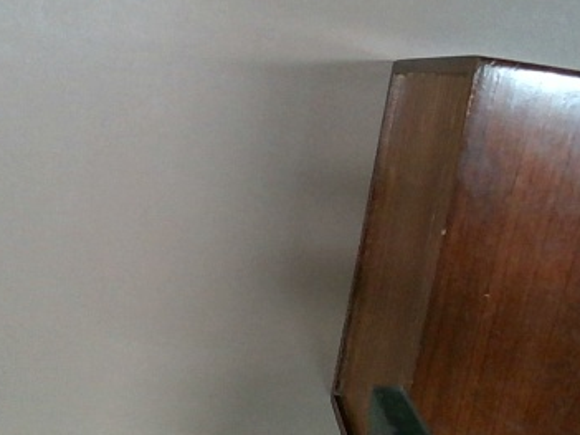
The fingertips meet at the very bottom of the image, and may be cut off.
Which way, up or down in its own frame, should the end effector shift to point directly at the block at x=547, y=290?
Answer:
down
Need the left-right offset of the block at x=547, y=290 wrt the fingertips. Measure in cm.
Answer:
right by 22.6 cm
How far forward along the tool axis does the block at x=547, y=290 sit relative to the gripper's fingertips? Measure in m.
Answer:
roughly 0.254 m
